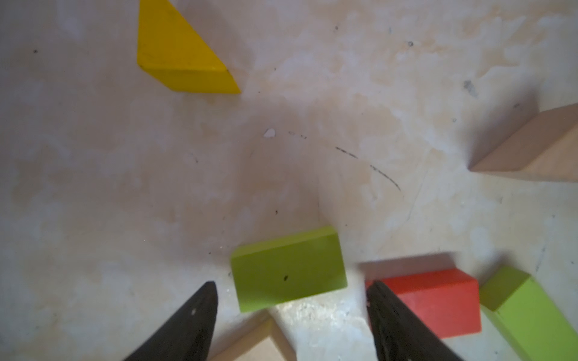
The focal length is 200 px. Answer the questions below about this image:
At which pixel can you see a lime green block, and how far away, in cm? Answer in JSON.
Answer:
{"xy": [289, 270], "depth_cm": 10.6}

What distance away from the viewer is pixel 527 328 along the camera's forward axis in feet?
0.38

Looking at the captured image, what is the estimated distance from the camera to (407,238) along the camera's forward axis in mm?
126

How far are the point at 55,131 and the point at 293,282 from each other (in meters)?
0.16

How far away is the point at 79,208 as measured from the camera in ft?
0.40

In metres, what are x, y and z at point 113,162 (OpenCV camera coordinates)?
(-0.106, -0.009, 0.120)

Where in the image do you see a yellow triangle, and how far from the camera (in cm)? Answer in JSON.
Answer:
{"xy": [178, 53], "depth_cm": 9.3}

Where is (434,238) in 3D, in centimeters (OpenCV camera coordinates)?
(8.9, 3.5, 12.7)

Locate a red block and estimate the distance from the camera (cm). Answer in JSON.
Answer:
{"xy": [438, 300], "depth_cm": 11.4}

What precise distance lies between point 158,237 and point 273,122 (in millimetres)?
94

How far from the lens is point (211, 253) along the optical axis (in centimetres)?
12.2

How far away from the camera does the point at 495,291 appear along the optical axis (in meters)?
0.12

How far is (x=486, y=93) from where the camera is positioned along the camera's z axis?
0.13 meters

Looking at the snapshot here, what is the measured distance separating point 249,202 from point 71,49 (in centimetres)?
13.3

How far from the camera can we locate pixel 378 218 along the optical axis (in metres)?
0.12

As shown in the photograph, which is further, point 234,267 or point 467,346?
point 467,346

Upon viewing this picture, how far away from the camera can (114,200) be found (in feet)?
0.40
